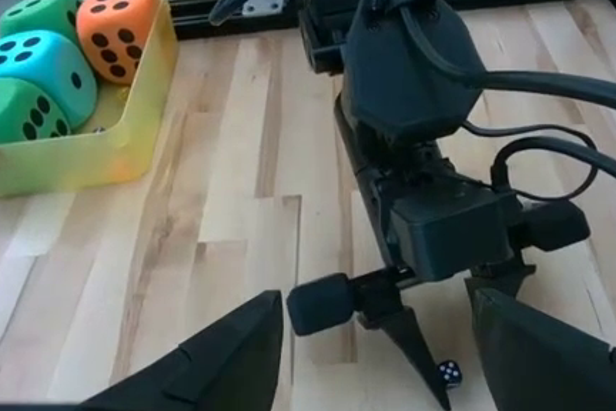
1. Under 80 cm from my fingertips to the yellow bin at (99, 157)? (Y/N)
Y
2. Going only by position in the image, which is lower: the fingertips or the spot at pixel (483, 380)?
the spot at pixel (483, 380)
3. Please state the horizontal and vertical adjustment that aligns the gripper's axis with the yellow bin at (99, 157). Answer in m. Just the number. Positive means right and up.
(-0.224, -0.027)
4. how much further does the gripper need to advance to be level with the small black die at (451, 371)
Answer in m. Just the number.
0.144
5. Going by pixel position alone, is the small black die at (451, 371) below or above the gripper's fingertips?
below
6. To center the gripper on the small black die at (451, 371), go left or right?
right
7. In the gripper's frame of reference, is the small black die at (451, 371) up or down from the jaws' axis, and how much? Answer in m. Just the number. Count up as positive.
-0.129
